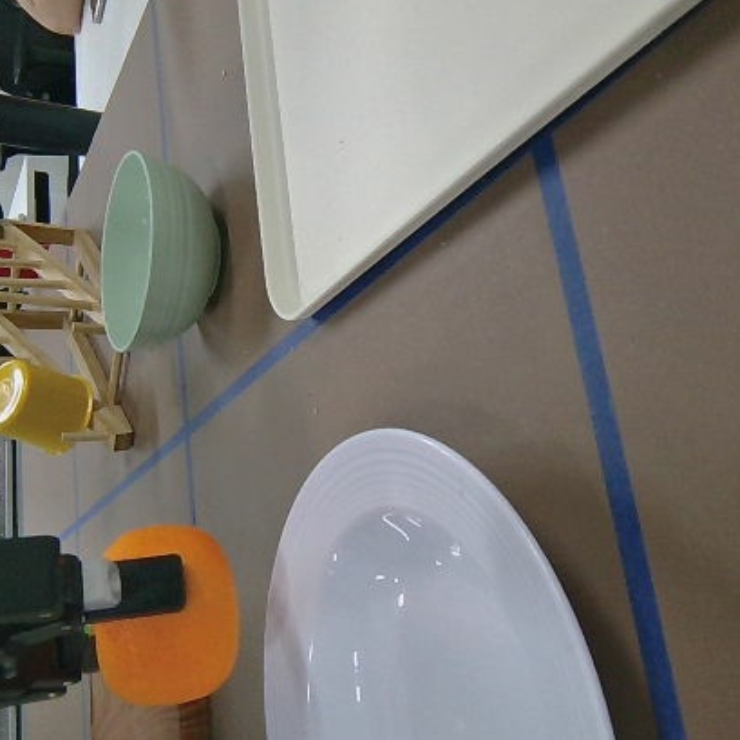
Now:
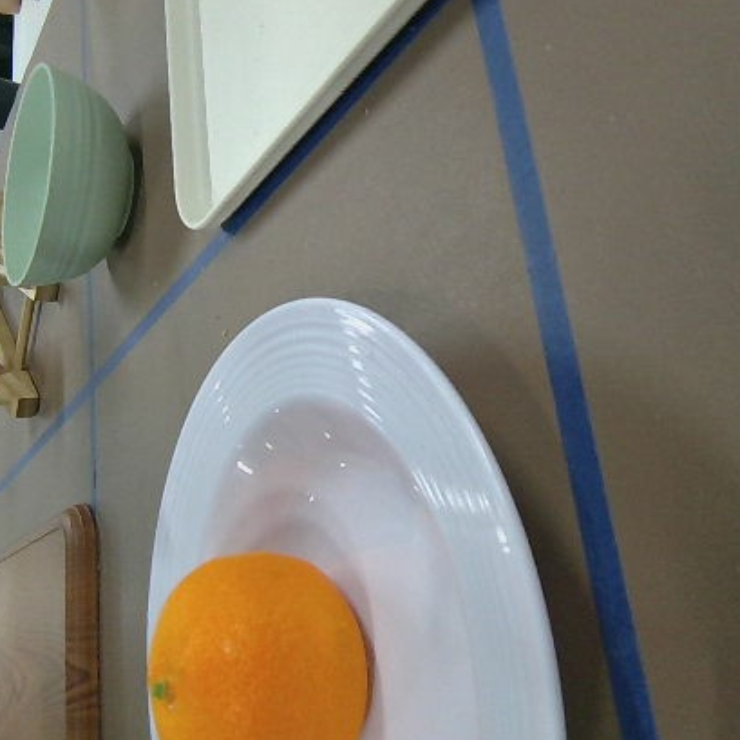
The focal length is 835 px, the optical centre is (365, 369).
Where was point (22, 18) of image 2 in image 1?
[84, 40]
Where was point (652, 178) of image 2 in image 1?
[694, 362]
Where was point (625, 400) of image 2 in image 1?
[675, 543]
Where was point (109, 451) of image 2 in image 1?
[207, 496]
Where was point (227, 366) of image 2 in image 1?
[329, 468]
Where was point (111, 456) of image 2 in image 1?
[209, 501]
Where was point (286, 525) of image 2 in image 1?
[385, 602]
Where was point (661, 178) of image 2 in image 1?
[702, 364]
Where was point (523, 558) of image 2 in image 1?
[595, 688]
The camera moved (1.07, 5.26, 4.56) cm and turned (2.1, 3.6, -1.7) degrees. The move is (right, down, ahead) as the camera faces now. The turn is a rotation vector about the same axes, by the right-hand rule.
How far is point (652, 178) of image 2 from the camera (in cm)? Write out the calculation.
Same point in image 1: (694, 362)
Lens distortion: small
Corrected for the turn = (694, 362) rotated by (-2.1, -3.6, 1.7) degrees = (635, 401)
Disparity in y = 401 - 178 = 223 px
Pixels from centre = 401 - 369 = 32 px
Depth = (focal length × move down - pixels from centre × move ahead) / disparity = (835 × 5.26 - 32 × 4.56) / 223 = (4392.1 - 145.92) / 223 = 4246.18 / 223 = 19.0 cm
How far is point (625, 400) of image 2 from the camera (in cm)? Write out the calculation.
Same point in image 1: (675, 543)
Lens distortion: small
Corrected for the turn = (675, 543) rotated by (-2.1, -3.6, 1.7) degrees = (613, 579)
Disparity in y = 579 - 400 = 179 px
Pixels from centre = 579 - 369 = 210 px
Depth = (focal length × move down - pixels from centre × move ahead) / disparity = (835 × 5.26 - 210 × 4.56) / 179 = (4392.1 - 957.6) / 179 = 3434.5 / 179 = 19.2 cm
